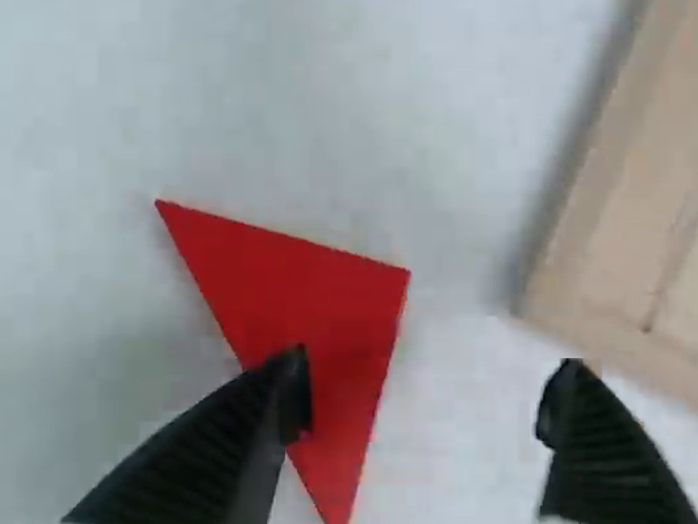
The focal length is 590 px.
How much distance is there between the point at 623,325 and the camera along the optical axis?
0.489ft

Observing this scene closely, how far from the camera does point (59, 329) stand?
157 mm

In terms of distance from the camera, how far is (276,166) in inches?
6.08

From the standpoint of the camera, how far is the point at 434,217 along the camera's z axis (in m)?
0.16

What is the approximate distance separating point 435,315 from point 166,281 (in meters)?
0.07

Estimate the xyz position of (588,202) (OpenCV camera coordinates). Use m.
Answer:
(0.059, -0.015, 0.149)

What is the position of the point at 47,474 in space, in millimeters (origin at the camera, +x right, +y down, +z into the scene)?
(-80, 57, 157)

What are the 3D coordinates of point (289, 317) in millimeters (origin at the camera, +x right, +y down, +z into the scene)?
(-15, 14, 152)

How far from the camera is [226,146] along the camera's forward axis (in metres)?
0.16

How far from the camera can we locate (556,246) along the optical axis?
14.9 centimetres

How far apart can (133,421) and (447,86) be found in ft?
0.40

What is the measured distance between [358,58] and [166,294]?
79 millimetres

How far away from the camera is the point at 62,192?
0.514 feet

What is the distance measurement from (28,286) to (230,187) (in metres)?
0.06

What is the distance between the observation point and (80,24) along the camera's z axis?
0.15 meters

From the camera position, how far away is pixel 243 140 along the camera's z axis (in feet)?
0.51

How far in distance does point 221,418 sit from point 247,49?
9.8 centimetres
